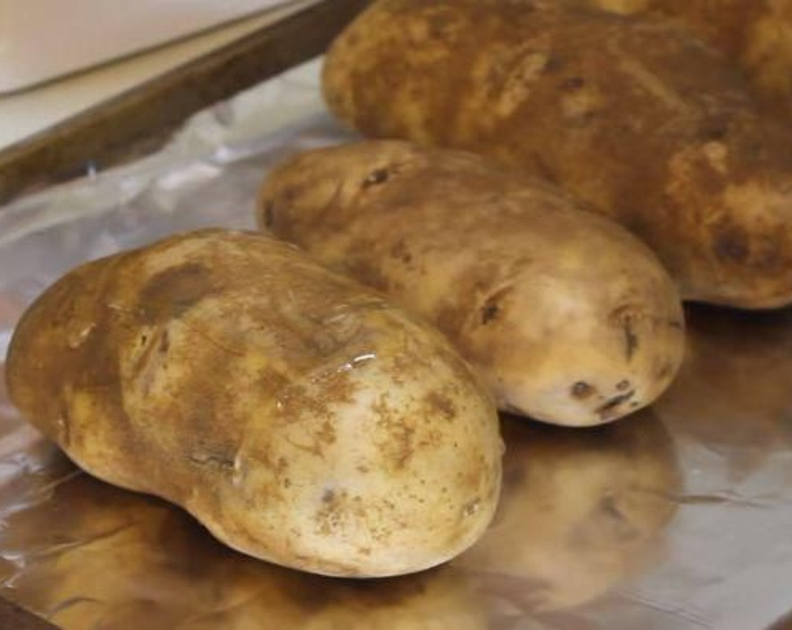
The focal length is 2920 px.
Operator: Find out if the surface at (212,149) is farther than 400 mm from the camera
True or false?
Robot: true
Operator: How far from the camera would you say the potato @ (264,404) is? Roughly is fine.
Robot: 63 cm
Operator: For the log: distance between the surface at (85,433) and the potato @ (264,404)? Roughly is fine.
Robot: 6 cm
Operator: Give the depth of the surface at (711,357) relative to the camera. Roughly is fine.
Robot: 74 cm
